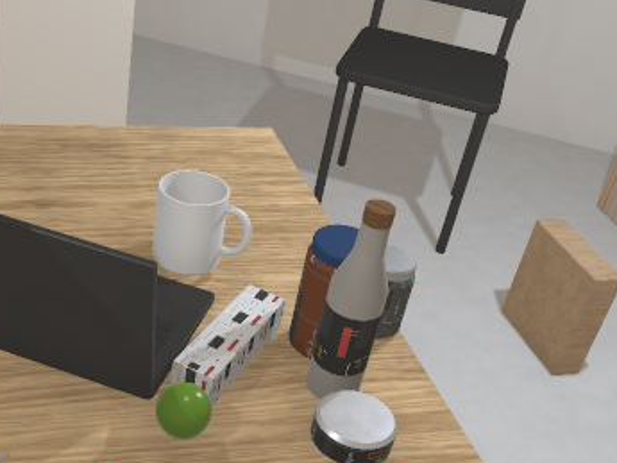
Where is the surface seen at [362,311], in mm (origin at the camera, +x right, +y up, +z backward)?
(53, -81, -905)

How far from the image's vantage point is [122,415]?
2.912ft

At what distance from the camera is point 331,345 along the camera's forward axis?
93.3cm

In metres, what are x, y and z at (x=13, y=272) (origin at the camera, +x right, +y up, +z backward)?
(-0.288, -0.039, -0.846)

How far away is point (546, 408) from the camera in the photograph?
6.899ft

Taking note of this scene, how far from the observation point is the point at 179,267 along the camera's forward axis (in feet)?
3.671

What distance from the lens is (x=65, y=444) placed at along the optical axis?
0.838 m

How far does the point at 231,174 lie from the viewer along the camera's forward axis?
137.7 centimetres

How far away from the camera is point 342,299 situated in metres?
0.904

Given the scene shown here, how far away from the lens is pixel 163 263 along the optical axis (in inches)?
44.29

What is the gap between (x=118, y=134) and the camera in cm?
142.4
